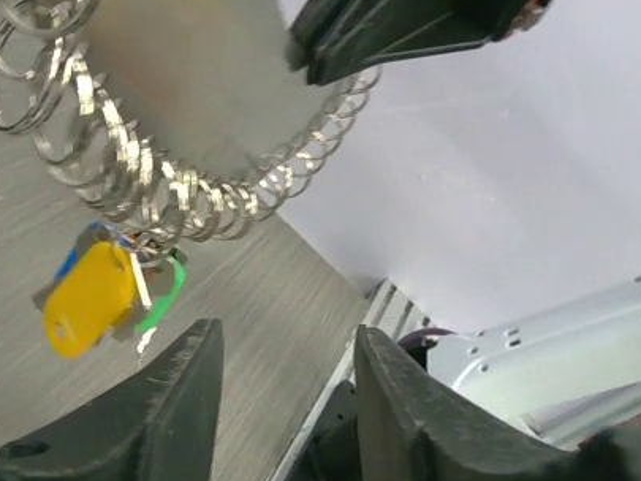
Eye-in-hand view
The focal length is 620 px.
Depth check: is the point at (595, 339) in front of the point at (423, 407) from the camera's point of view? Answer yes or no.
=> no
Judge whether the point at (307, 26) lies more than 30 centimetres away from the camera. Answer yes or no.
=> no
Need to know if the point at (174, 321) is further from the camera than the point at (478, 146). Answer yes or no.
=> no
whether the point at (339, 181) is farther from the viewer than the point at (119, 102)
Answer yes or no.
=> yes
